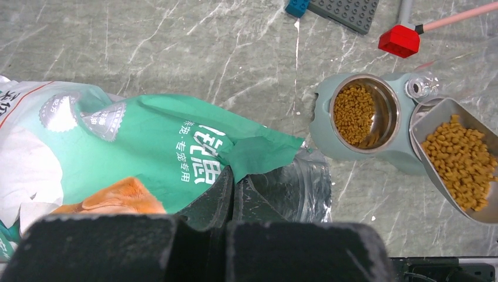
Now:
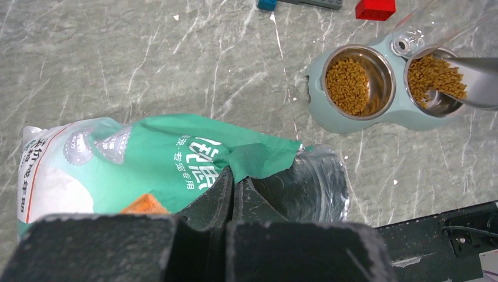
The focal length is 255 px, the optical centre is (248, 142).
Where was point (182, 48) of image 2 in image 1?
[197, 31]
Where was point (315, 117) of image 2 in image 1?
[313, 136]
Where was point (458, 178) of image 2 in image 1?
[432, 228]
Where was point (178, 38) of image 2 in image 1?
[196, 20]
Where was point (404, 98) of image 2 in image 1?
[403, 140]
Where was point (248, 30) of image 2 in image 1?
[270, 31]
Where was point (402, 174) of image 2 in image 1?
[381, 212]
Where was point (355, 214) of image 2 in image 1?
hidden
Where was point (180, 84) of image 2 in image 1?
[186, 68]
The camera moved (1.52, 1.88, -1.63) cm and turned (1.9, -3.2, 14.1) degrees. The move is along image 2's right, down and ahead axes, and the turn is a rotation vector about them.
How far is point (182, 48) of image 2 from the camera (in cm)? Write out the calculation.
Match in image 1: (197, 31)
Lens distortion: small
Corrected for the turn = (197, 31) rotated by (-1.9, 3.2, -14.1) degrees = (188, 56)
Parallax in y = 56 − 48 = 8 px, too small to triangulate
Depth by eye ≈ 44.8 cm
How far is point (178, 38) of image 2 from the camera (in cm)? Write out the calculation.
Match in image 1: (196, 20)
Lens distortion: small
Corrected for the turn = (196, 20) rotated by (-1.9, 3.2, -14.1) degrees = (185, 46)
Parallax in y = 46 − 38 = 8 px, too small to triangulate
Depth by eye ≈ 44.9 cm
